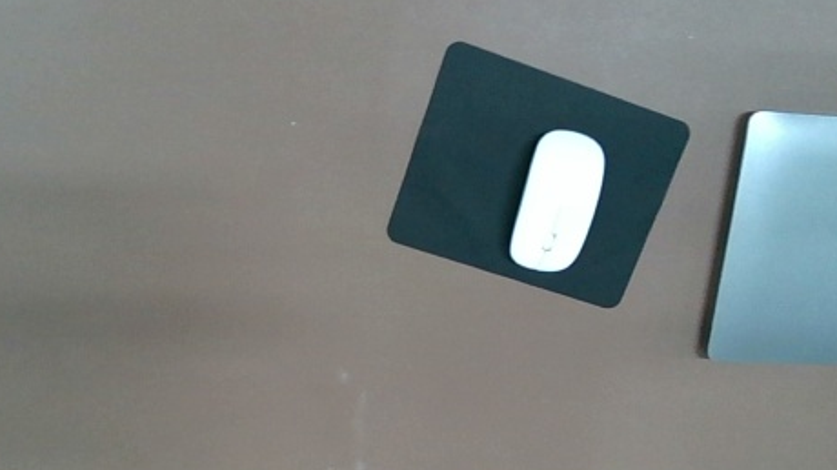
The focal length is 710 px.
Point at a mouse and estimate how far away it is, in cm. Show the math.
Location: (568, 166)
Edge pixels: (541, 270), (576, 134)
Size in the image = √((576 - 541)² + (270 - 134)²) = 140 px
True size ≈ 11.0 cm
Distance = focal length × true size / size in the image = 710 × 11.0 / 140 = 55.8 cm
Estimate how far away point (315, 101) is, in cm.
53.7
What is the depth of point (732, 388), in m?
0.62
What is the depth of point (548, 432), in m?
0.62
